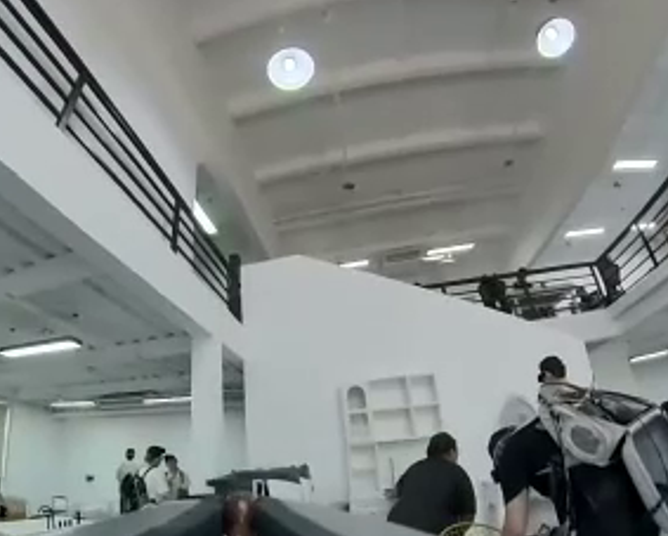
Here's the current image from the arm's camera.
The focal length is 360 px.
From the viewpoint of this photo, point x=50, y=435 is 528 cm away.
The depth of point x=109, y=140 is 252 cm.
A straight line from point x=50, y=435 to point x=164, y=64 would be 721 cm long.
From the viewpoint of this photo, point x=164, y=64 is 370 cm away.
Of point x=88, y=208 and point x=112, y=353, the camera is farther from point x=112, y=353.
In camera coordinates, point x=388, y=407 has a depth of 375 cm.
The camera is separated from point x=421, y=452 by 351 cm.
